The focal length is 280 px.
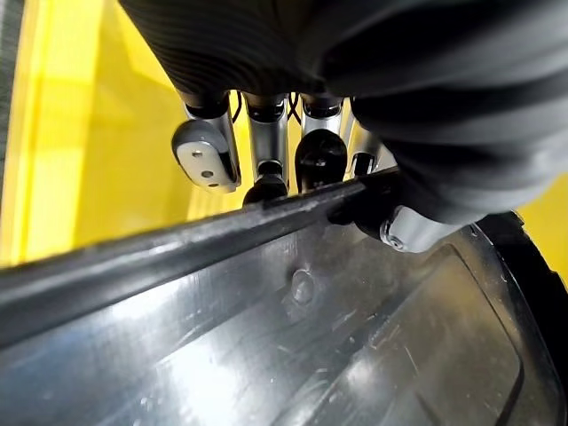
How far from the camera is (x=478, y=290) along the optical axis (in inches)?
7.58

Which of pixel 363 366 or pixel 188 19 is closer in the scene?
pixel 188 19

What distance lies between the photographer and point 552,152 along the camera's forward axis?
57 mm

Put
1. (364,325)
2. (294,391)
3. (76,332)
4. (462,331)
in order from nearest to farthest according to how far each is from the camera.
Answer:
1. (76,332)
2. (294,391)
3. (364,325)
4. (462,331)

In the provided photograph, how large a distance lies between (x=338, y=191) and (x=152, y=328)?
0.075m

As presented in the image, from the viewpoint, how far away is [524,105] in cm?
4.9

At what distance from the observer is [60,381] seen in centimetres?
5.4

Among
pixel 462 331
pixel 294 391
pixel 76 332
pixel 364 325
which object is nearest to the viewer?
pixel 76 332

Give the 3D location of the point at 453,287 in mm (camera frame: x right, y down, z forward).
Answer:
(101, 37, 173)

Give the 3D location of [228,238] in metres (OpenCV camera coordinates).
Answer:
(-0.017, 0.003, 0.076)

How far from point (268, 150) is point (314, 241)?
6.8 cm

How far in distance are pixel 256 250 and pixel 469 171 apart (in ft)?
0.203

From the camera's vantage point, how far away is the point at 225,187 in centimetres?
13.9

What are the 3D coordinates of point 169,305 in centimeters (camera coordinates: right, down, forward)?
(-3.0, 1.9, 6.9)

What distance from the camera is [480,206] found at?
7.2cm

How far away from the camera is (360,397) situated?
103 millimetres

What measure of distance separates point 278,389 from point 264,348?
0.042 ft

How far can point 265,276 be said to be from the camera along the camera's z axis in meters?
0.089

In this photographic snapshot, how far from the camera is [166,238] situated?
0.064 m

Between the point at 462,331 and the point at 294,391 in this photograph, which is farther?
the point at 462,331

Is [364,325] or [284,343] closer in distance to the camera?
[284,343]

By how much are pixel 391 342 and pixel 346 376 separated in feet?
0.108
